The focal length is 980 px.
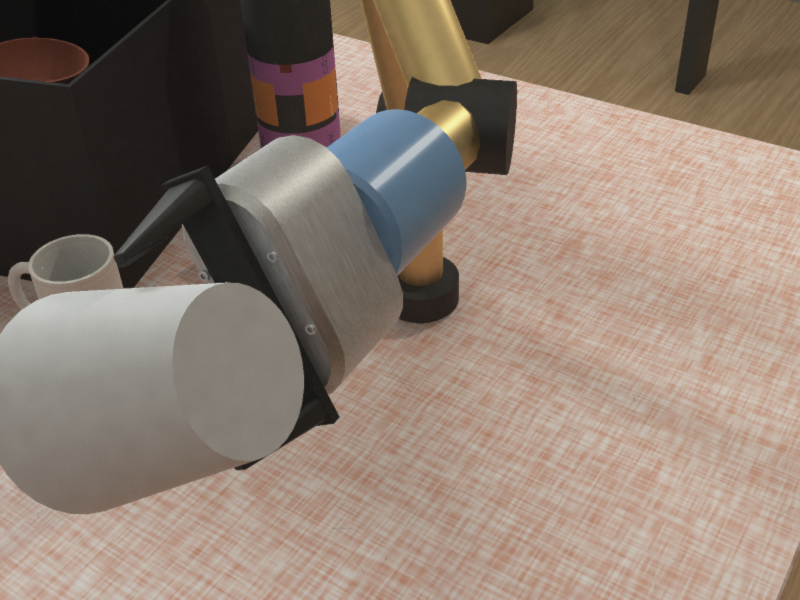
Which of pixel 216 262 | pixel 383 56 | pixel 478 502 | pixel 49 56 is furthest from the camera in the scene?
pixel 49 56

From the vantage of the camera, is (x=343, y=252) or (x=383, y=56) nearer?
(x=343, y=252)

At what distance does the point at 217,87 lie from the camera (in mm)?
1051

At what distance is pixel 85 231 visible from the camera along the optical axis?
2.930ft

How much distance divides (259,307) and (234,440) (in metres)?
0.049

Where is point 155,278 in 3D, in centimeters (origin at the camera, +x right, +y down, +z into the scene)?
(-23.9, -2.1, 95.4)

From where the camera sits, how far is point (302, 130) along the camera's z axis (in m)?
1.007

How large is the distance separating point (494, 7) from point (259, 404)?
8.511 feet

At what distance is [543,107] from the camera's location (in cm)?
119.7

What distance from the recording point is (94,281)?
0.800 meters

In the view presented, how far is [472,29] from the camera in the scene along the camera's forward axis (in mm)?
2807

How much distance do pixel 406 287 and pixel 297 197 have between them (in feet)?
1.580

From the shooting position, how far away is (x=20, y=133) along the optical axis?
2.759 ft

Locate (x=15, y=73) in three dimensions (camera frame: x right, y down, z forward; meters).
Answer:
(-0.430, -0.253, 1.091)

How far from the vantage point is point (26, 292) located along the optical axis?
0.944 meters

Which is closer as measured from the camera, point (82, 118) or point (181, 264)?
point (82, 118)

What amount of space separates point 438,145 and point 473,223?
1.754ft
